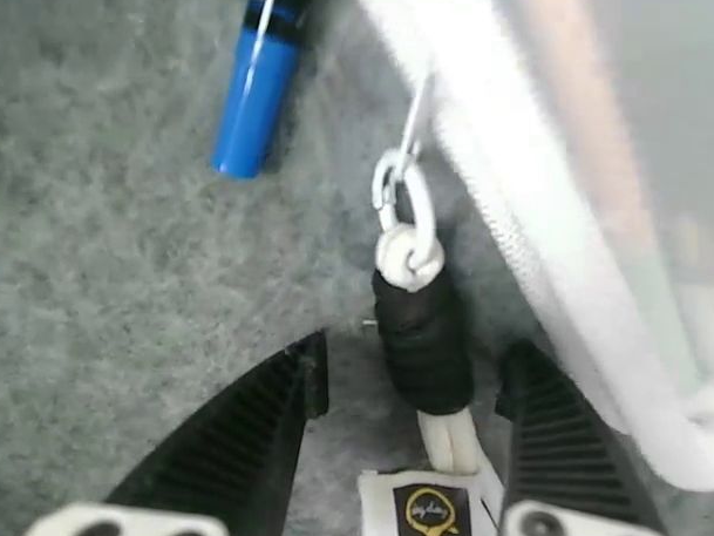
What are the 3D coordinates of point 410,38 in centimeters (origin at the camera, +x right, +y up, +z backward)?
(1.0, 4.3, -9.8)

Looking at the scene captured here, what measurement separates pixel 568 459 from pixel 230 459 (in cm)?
5.7

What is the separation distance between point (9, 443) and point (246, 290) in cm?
7.1

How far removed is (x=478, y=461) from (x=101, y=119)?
109 mm

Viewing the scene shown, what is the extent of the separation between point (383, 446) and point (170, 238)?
7.0cm

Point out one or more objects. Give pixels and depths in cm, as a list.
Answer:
- pouch (641, 161): 10.7 cm

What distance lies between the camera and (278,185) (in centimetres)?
10.8

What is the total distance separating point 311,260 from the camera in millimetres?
114

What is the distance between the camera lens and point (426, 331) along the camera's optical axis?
10.9 centimetres

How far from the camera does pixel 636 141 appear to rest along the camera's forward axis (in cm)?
10.6

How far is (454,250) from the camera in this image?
0.113 m

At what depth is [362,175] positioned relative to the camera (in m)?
0.108

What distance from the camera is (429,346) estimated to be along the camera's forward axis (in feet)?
0.360

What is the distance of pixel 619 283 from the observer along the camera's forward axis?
114mm

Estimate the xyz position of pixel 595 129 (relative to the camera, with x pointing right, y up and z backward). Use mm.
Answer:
(48, 28, -105)
